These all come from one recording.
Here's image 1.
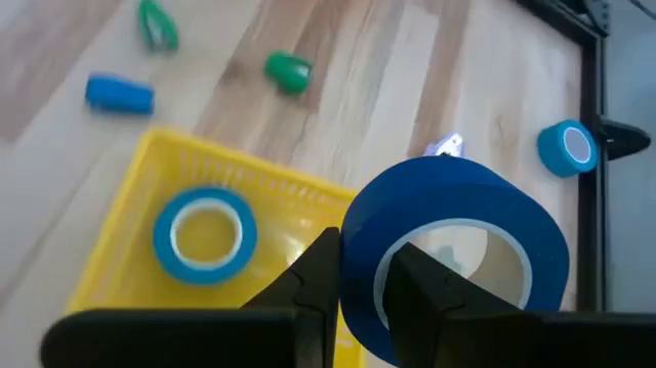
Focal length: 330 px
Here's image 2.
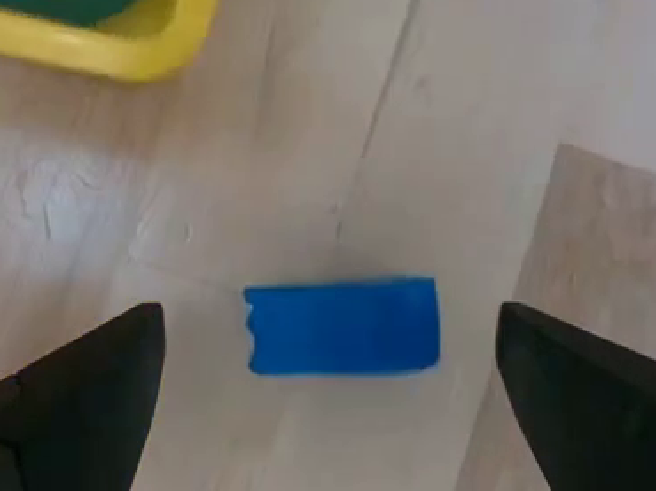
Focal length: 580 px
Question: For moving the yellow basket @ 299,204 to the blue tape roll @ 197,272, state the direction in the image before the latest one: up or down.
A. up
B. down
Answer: B

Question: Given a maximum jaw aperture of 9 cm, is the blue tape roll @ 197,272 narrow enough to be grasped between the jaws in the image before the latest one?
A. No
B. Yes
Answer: B

